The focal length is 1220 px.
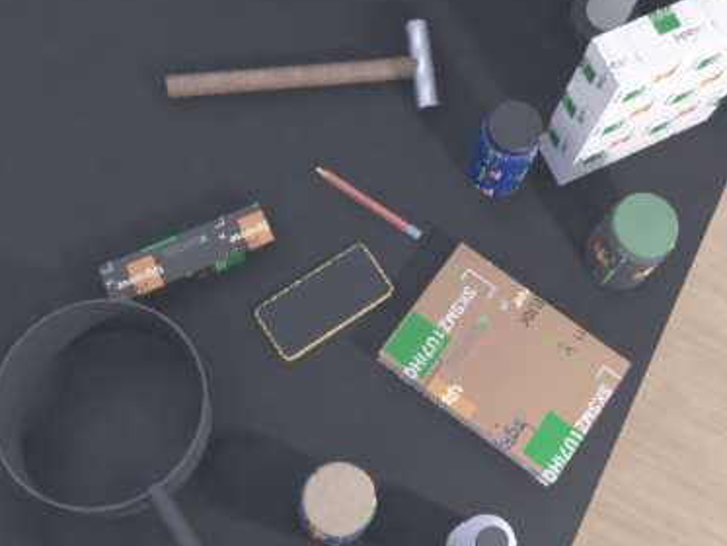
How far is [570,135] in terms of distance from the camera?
1295mm

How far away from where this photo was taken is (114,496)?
1277mm

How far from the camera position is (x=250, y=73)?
1385mm

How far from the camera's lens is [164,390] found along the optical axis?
130.7cm

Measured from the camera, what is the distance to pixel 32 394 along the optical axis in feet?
4.265

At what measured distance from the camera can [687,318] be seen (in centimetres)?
203.0

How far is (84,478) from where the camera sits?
1.280 metres

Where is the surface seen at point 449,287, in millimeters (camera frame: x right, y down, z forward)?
(93, 16, 1320)

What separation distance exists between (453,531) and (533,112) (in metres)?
0.440

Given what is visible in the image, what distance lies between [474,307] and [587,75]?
28.7 cm

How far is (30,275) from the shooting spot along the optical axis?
52.62 inches

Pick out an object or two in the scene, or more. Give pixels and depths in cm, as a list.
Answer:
- box (188, 256): 131.6 cm
- pencil (371, 203): 136.7 cm
- jar (505, 147): 124.7 cm

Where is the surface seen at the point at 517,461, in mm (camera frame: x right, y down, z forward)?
(164, 198, 1301)

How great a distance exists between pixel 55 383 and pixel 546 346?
516mm

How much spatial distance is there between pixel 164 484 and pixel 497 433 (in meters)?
0.342
